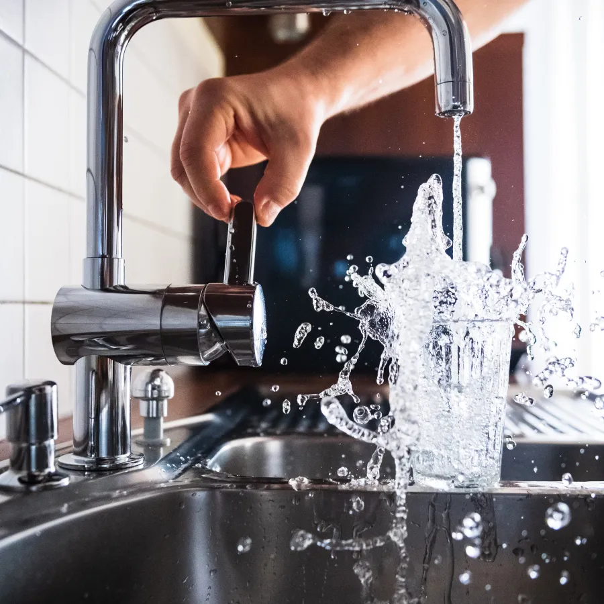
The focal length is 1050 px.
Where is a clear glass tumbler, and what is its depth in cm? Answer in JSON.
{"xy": [462, 404], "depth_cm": 70.2}
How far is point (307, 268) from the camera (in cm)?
100.7
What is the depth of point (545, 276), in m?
1.03
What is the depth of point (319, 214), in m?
1.02
